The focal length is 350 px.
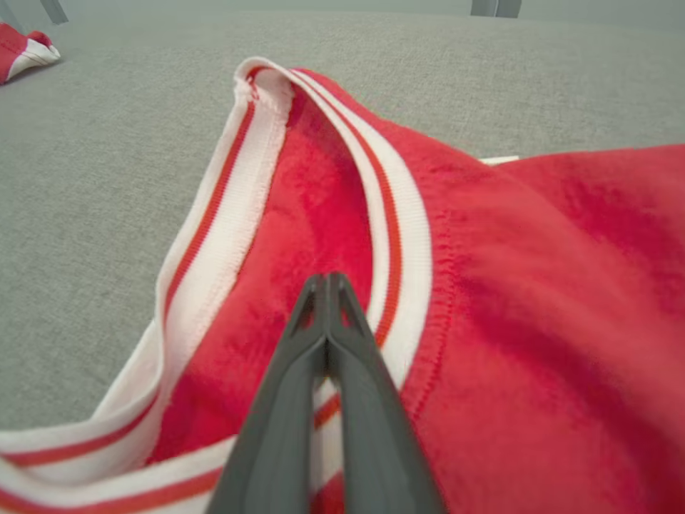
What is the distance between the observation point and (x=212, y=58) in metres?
0.25

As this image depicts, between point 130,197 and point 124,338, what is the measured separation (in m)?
0.07

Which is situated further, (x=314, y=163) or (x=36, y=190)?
(x=36, y=190)

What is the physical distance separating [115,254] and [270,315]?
0.273 ft

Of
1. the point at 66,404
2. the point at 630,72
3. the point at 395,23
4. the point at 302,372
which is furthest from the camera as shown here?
the point at 395,23

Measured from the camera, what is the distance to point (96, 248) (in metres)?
0.14

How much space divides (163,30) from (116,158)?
0.717 ft

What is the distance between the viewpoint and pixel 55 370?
11.2cm

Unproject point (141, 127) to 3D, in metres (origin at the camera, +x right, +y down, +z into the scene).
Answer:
(-0.117, -0.076, 0.193)

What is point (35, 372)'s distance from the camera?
0.371ft

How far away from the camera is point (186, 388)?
0.10 metres

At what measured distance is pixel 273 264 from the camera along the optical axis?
11.0cm

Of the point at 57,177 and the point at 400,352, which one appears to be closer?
the point at 400,352

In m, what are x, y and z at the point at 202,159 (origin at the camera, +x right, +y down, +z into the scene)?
(-0.070, -0.049, 0.168)

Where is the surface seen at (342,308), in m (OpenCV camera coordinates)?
(0.000, 0.013, 0.089)

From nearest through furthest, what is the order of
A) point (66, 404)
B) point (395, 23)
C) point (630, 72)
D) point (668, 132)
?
point (66, 404)
point (668, 132)
point (630, 72)
point (395, 23)

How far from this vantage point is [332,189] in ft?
0.40

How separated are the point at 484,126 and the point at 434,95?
0.126 ft

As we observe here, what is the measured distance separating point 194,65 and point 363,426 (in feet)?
0.89

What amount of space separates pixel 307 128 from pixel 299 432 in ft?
0.36

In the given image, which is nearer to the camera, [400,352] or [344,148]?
[400,352]

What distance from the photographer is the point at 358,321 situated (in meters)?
0.08

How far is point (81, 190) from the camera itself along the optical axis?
163 mm
